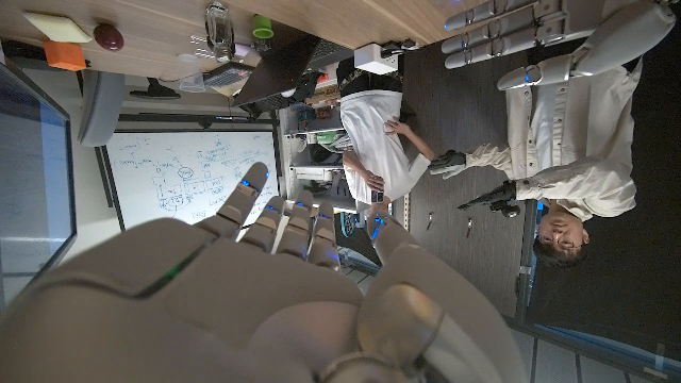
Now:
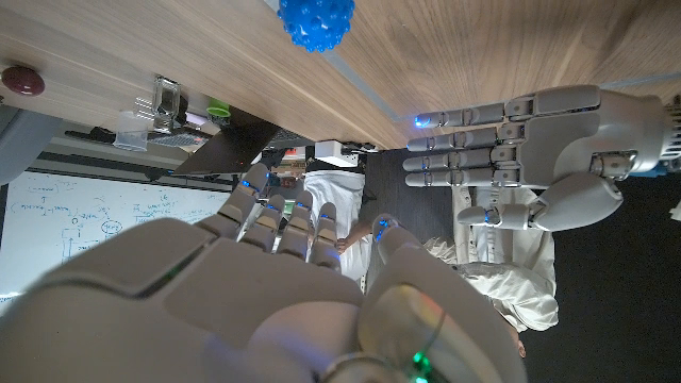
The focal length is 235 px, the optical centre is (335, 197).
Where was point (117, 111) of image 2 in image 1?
[174, 56]
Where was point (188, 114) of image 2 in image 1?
[235, 44]
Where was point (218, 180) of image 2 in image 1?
[259, 120]
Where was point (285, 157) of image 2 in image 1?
[318, 86]
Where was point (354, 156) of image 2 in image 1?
[394, 58]
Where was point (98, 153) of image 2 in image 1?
[159, 110]
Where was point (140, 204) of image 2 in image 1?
[202, 151]
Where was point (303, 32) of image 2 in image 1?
out of view
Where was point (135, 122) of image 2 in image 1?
[189, 66]
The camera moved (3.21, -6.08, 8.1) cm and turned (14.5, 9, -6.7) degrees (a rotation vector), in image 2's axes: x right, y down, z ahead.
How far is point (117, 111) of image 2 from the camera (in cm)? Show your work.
Same point in image 1: (174, 56)
Lens distortion: small, but non-square pixels can throw off triangulation
Estimated depth ≈ 67.7 cm
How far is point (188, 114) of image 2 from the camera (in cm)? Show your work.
Same point in image 1: (235, 44)
Lens distortion: small, but non-square pixels can throw off triangulation
Estimated depth ≈ 65.3 cm
